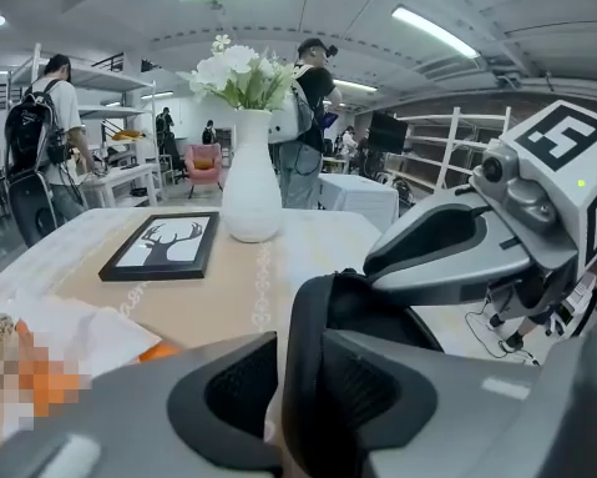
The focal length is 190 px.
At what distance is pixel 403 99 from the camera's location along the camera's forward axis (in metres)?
3.618

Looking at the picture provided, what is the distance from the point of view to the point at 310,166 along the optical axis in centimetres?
131.6

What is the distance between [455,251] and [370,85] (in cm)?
553.3

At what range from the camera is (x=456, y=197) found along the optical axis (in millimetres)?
124

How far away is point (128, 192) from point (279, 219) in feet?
10.665

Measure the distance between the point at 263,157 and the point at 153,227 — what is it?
251mm

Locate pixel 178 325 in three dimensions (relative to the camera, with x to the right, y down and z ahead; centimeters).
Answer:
(-12.2, 8.8, 16.3)

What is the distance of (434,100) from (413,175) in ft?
5.680

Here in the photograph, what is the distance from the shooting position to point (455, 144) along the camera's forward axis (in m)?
2.383

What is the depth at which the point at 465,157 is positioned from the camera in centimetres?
247.1

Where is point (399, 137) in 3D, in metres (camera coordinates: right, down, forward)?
(1.760, -1.771, 2.839)

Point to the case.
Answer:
(307,381)

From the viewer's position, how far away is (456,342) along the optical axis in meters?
0.161

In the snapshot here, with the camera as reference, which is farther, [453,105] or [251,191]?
[453,105]

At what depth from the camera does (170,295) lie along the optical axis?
0.195 metres

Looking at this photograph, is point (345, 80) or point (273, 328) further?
point (345, 80)

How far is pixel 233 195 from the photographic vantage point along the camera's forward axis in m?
0.271

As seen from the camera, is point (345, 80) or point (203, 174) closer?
point (203, 174)
